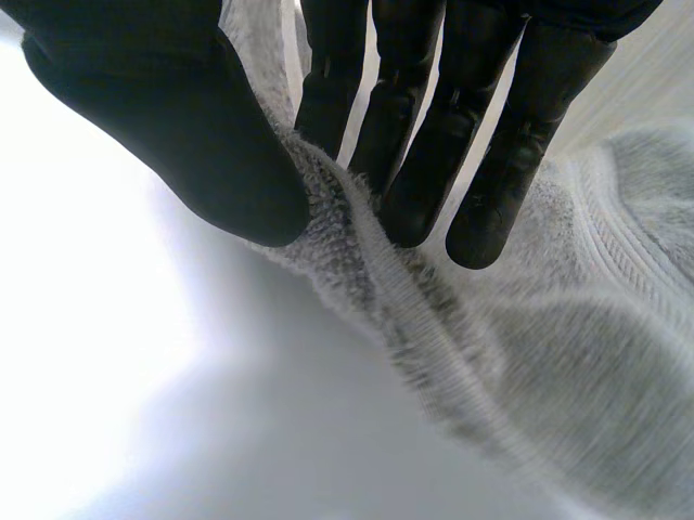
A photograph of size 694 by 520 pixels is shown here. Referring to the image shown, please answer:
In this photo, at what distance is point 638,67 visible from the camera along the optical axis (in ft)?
1.79
